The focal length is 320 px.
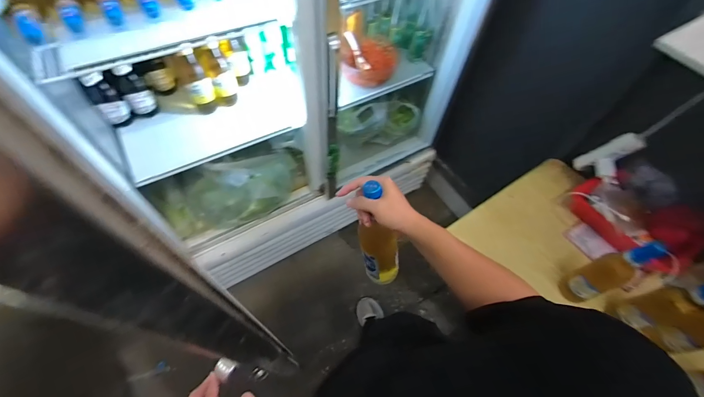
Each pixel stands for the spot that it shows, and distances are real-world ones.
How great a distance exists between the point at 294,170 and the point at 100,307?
1.146 metres

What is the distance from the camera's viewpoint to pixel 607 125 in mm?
857

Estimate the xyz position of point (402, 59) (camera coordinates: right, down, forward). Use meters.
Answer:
(0.187, -0.514, 1.173)

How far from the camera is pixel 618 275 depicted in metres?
0.702

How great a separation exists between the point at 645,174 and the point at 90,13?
143.0 cm

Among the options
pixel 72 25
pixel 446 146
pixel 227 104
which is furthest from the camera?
pixel 446 146

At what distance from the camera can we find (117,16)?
2.121ft

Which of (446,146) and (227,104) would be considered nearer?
(227,104)

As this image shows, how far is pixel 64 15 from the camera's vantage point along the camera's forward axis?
0.620 metres

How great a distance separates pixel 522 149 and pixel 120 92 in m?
1.379

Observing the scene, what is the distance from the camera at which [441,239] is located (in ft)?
1.554

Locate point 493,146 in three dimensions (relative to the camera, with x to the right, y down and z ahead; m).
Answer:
(0.611, -0.224, 1.368)

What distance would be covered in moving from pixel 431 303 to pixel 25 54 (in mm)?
1438

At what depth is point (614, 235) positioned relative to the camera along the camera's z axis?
0.858m

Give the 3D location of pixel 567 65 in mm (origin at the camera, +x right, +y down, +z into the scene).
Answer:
(626, -385, 919)

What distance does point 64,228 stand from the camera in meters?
0.106

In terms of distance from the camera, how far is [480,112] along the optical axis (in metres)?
1.354

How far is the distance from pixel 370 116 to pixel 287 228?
55.7 centimetres

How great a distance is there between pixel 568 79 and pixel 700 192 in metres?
0.432

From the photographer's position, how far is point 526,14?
3.264ft

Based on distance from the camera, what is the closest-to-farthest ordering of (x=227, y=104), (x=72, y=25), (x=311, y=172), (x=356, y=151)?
(x=72, y=25) → (x=227, y=104) → (x=311, y=172) → (x=356, y=151)

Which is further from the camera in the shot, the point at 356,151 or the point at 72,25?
the point at 356,151

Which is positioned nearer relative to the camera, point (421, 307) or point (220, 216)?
point (220, 216)
